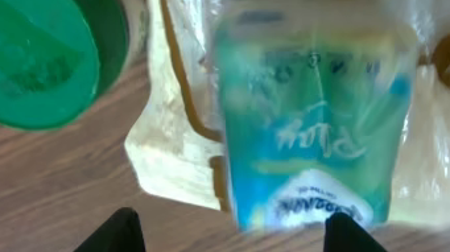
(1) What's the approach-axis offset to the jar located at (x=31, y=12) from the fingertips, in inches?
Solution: Along the tool axis, the jar located at (x=31, y=12) sits beyond the tool tip by 2.3 inches.
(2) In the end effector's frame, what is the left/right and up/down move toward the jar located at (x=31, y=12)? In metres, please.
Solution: To line the gripper up with the jar located at (x=31, y=12) in its own frame, it should move 0.067 metres to the left and 0.034 metres up.
